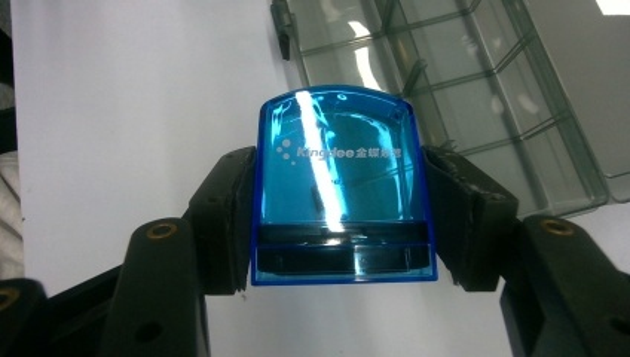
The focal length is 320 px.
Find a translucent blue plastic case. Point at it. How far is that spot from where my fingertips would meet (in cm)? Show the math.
Where the fingertips would meet: pixel (339, 203), depth ≈ 11.2 cm
Translucent blue plastic case: pixel (341, 186), depth ≈ 8.6 cm
Forward = object depth - fingertip depth = 8.6 - 11.2 = -2.6 cm
Right of the fingertips ≈ -0.2 cm
Down from the fingertips ≈ -0.6 cm
Total distance = √(forward² + right² + down²) = √((-2.6)² + (-0.2)² + (-0.6)²) = 2.7 cm
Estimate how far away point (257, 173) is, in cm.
8.8
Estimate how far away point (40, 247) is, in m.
0.211
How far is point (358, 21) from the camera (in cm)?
22.9
